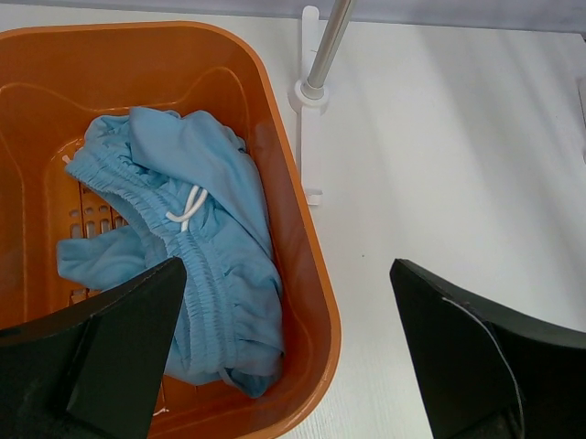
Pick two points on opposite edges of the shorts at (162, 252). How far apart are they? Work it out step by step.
Actual size ≈ 23.0 cm
Opposite edges: (58, 252), (272, 252)
Size in the image = 272 - 58 = 214 px
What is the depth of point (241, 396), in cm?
36.0
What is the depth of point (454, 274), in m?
0.488
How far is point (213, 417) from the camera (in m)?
0.329
